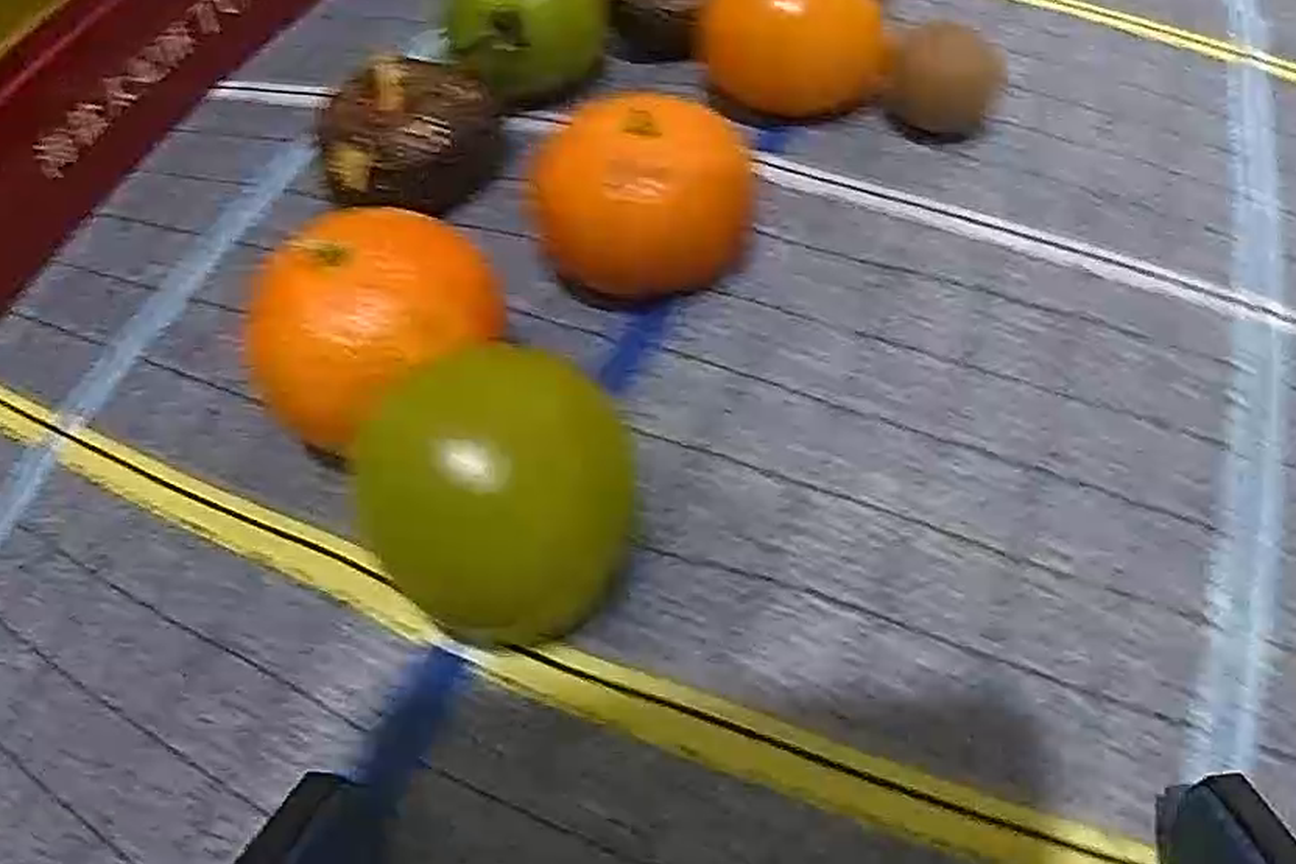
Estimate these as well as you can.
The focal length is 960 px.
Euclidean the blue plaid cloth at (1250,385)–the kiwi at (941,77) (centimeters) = 8.5
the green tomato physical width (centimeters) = 3.5
